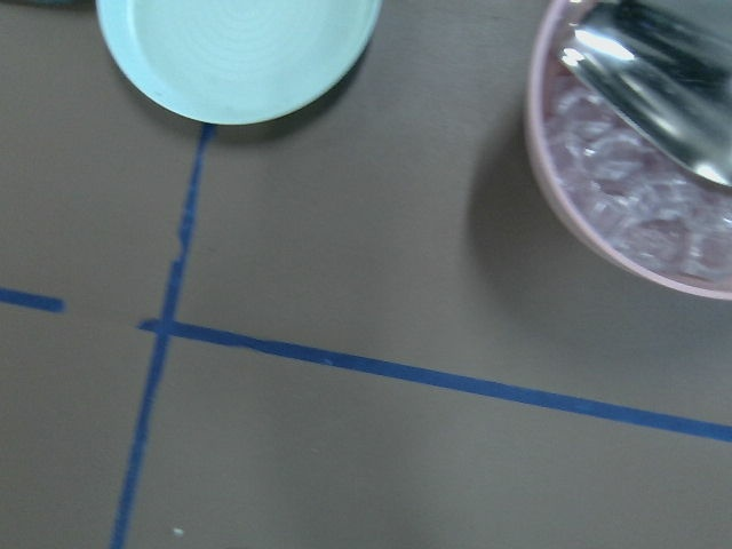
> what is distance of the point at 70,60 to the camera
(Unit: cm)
36.7
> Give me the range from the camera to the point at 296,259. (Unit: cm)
35.5
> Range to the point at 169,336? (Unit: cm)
35.6
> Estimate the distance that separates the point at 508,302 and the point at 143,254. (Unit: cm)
24.7
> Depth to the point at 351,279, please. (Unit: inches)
13.9
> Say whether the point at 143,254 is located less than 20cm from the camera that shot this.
nope
